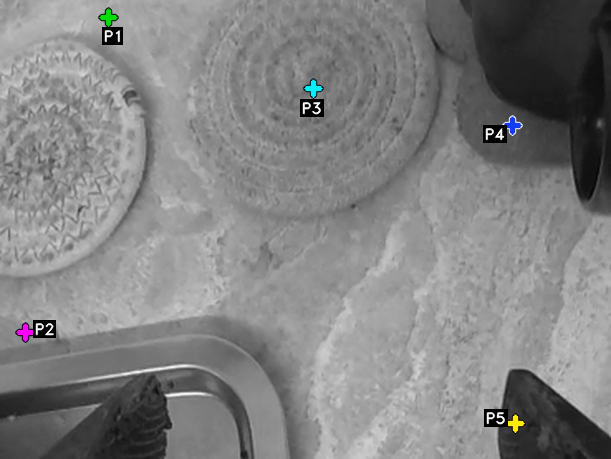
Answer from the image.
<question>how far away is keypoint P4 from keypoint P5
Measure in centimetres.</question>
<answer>Somewhere around 16.3 cm.</answer>
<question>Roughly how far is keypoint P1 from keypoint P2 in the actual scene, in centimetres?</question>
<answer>About 14.5 cm.</answer>
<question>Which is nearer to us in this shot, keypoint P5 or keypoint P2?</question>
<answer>Keypoint P5.</answer>
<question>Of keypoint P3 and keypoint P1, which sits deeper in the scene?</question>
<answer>The more distant is keypoint P1.</answer>
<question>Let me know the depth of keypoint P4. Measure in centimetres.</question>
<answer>23.3 cm or so.</answer>
